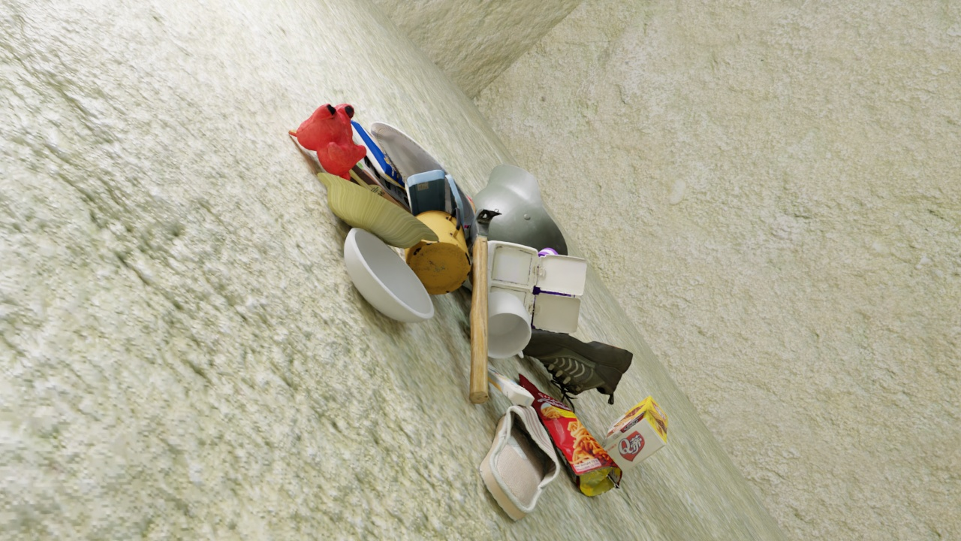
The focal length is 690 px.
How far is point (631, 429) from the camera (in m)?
1.333
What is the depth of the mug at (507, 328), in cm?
110.1
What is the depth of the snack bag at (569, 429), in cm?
111.1
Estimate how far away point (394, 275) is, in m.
0.853
